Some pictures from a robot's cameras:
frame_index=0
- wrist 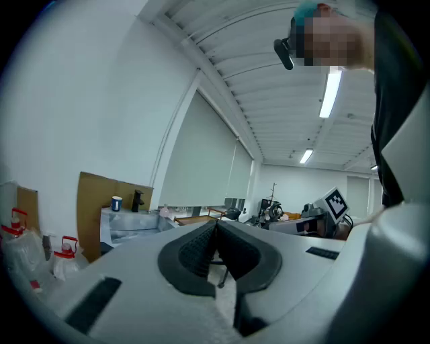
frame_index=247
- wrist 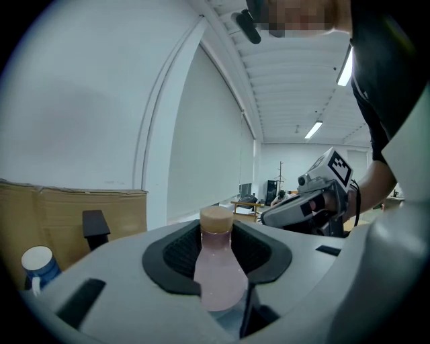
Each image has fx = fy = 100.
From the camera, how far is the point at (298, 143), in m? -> approximately 3.55 m
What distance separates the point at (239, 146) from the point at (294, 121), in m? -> approximately 2.24 m
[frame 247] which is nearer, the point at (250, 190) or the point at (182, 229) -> the point at (182, 229)
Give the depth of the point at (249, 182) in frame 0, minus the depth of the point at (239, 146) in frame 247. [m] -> 1.92 m
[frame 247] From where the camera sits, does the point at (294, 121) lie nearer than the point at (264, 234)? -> no
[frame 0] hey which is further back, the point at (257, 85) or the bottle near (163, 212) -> the point at (257, 85)
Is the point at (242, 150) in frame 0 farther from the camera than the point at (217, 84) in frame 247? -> yes
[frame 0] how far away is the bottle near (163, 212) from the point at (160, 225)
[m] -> approximately 0.11 m
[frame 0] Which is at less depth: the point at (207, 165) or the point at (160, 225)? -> the point at (160, 225)
